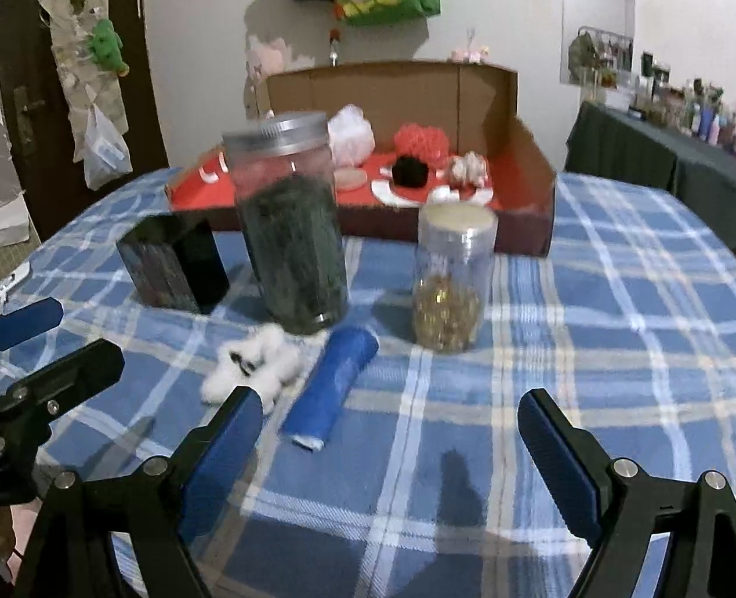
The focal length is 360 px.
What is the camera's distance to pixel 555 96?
1.02m

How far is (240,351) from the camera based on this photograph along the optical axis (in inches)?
8.08

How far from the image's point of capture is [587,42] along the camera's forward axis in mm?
845

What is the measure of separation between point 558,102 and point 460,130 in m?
0.94

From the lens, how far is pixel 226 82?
1.23 m

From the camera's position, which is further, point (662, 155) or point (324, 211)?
point (662, 155)

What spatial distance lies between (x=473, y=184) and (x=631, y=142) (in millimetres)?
683

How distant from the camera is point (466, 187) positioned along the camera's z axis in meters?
0.38

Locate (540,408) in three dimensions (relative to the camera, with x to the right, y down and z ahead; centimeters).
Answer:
(5.0, 3.3, 9.3)

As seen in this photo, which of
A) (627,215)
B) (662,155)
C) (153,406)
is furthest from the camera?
(662,155)

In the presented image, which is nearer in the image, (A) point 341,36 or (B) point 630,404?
(B) point 630,404

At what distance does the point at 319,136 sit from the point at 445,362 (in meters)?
0.14

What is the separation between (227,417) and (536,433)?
89mm

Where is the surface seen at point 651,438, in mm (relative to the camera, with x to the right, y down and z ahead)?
(149, 75, 135)

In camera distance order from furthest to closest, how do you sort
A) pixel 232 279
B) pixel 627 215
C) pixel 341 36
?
1. pixel 341 36
2. pixel 627 215
3. pixel 232 279

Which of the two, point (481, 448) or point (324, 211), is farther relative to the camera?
point (324, 211)

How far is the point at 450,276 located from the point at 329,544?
137 millimetres

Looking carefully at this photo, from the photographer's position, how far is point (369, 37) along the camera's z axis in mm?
1039

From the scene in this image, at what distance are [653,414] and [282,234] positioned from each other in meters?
0.23

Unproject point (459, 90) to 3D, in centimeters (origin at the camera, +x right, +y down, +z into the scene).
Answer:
(12.0, -28.0, 41.1)

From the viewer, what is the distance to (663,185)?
1.797ft

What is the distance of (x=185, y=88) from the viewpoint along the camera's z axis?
1270 millimetres

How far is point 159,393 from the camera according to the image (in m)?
0.19
